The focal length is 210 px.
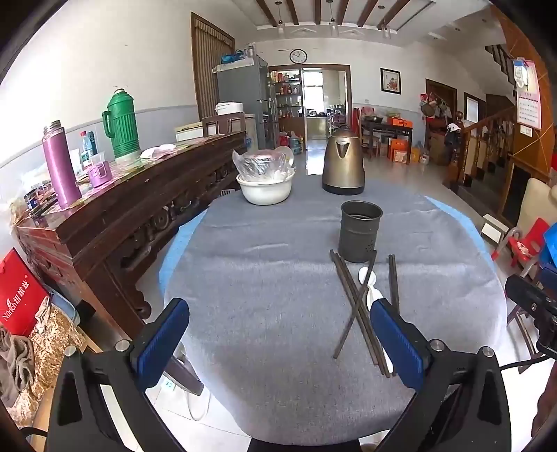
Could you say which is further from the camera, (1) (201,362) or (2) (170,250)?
(2) (170,250)

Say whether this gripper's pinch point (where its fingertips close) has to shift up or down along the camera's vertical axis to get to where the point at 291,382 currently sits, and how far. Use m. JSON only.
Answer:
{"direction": "down", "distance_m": 0.141}

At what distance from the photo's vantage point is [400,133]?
3216 millimetres

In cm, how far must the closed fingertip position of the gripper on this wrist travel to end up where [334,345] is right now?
18.4

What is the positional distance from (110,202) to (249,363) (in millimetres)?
376

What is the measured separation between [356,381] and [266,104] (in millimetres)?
3382

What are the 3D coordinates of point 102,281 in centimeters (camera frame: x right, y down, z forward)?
(-33.6, 8.1, 30.3)

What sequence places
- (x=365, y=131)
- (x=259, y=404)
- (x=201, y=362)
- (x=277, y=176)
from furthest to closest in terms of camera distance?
(x=365, y=131)
(x=277, y=176)
(x=201, y=362)
(x=259, y=404)

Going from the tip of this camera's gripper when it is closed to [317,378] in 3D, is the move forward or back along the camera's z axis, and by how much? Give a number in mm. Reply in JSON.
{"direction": "forward", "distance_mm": 89}

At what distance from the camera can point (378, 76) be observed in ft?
10.187

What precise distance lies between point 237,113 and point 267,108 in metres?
1.701

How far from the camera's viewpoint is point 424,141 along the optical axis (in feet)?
11.854

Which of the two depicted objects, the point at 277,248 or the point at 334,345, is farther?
the point at 277,248

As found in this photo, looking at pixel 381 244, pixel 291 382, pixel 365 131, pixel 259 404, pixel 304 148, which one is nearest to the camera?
pixel 259 404

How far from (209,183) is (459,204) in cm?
276.3

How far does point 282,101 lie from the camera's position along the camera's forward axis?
3.868 metres

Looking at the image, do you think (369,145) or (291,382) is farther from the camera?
(369,145)

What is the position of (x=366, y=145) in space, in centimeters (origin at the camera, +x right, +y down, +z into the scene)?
(181.1, -189.3, 379.6)

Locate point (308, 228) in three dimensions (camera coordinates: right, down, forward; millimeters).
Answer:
(75, -25, 511)

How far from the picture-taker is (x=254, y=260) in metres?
0.419

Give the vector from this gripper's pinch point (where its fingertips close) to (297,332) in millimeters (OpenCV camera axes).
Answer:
(28, 98, 150)

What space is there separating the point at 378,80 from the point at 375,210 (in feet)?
15.307

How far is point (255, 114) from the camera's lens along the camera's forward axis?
253.2 centimetres

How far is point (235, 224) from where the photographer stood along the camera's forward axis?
0.547m

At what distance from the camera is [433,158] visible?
11.526ft

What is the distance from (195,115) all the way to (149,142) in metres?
0.882

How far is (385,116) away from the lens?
3.536 meters
